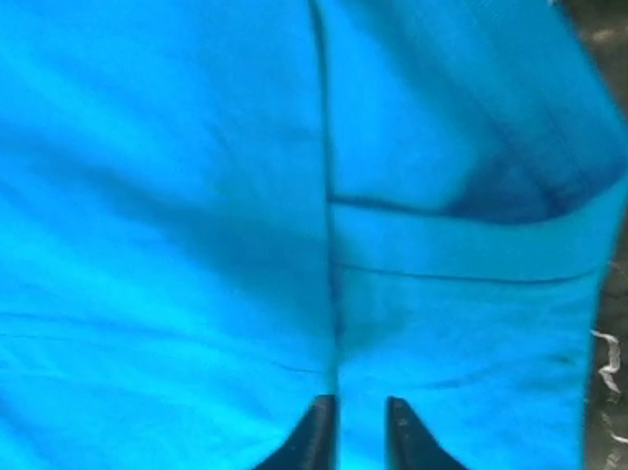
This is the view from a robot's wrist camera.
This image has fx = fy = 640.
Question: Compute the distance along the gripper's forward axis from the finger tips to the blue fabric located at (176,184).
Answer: 49 millimetres

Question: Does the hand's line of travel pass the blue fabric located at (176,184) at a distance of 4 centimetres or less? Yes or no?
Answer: no

